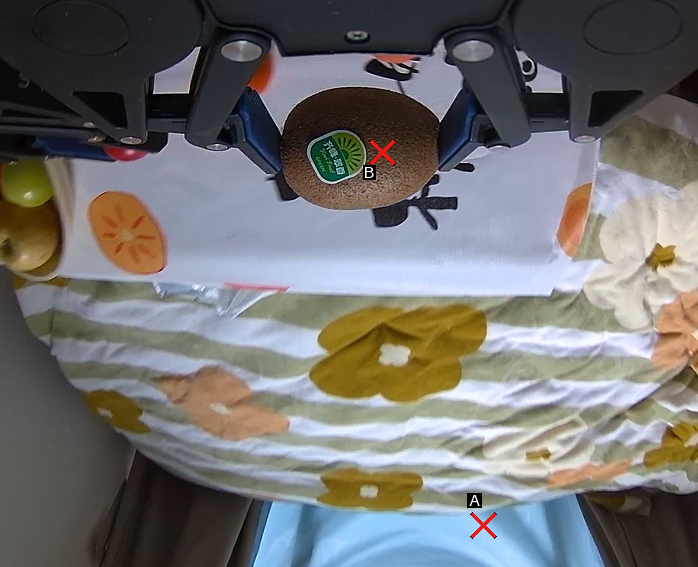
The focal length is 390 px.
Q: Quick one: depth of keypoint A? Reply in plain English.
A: It's about 46.4 in away.
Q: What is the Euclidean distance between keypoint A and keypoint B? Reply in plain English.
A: Just about 58.6 in.
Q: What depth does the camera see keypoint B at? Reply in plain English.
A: 4.9 in.
